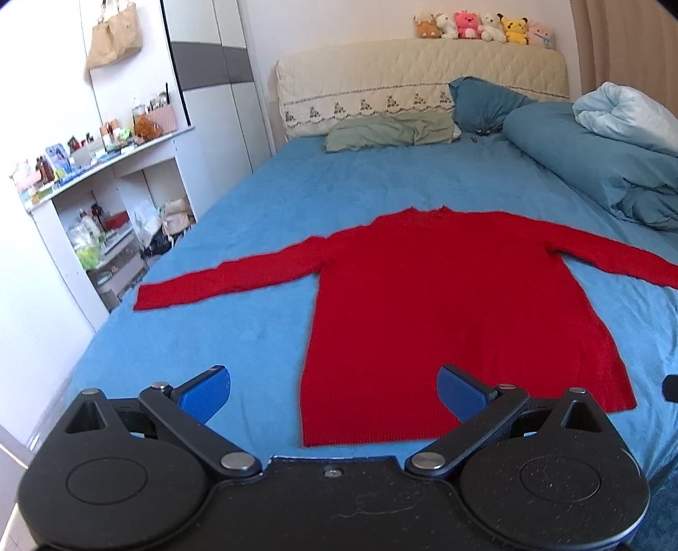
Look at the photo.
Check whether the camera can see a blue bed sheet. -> Yep
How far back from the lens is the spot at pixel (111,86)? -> 92.5 centimetres
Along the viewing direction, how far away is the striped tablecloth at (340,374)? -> I can't find the striped tablecloth in this picture.
